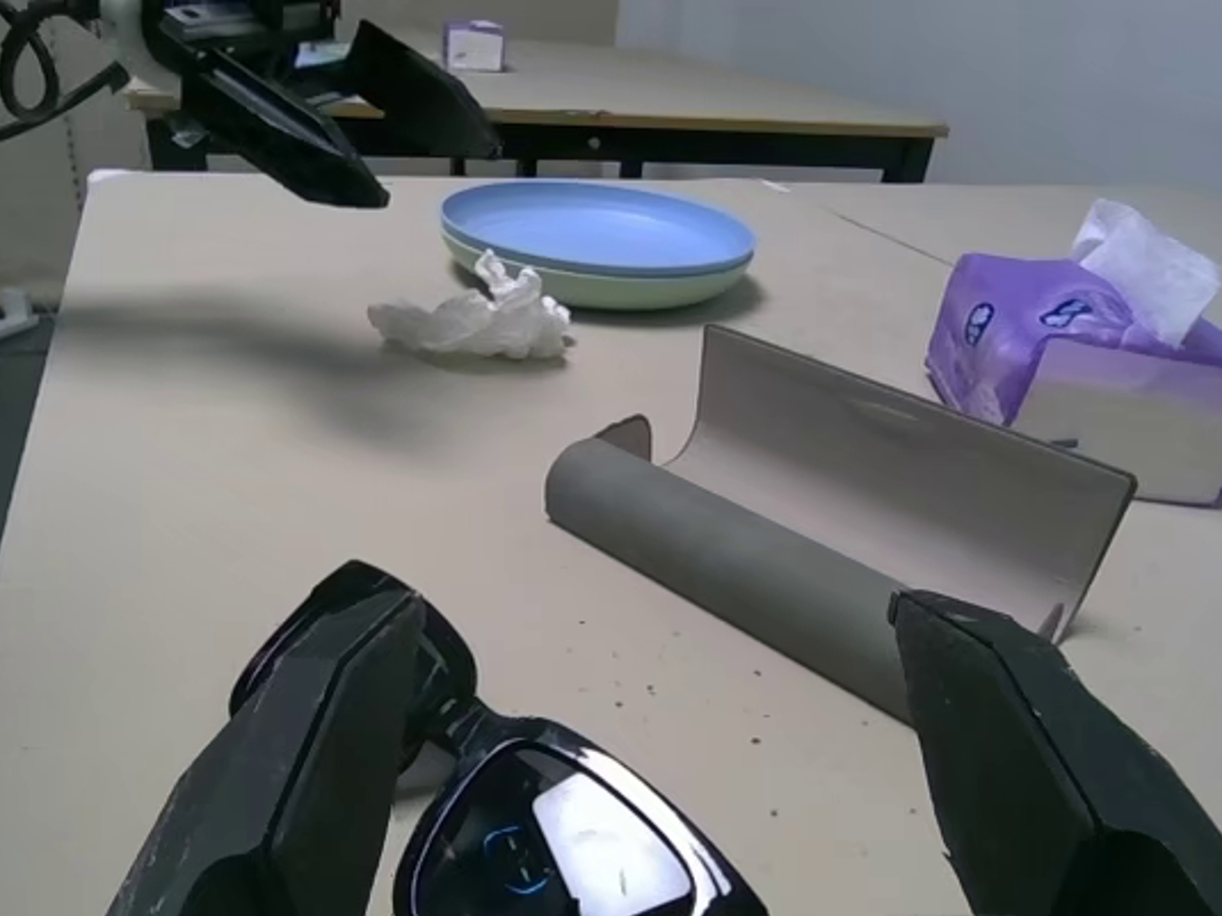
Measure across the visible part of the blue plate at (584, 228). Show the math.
Physical size ≈ 18.7 cm
Opposite edges: (443, 214), (754, 245)
Size in pixels = √((754 − 443)² + (245 − 214)²) = 313 px
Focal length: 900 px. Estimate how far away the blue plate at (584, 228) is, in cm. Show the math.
Distance = focal length × physical size ÷ size in pixels = 900 × 18.7 ÷ 313 = 53.8 cm
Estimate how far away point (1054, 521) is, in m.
0.276
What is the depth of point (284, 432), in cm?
32.8
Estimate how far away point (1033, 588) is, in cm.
28.4
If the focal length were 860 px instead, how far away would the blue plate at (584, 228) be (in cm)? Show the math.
Distance = focal length × physical size ÷ size in pixels = 860 × 18.7 ÷ 313 = 51.4 cm
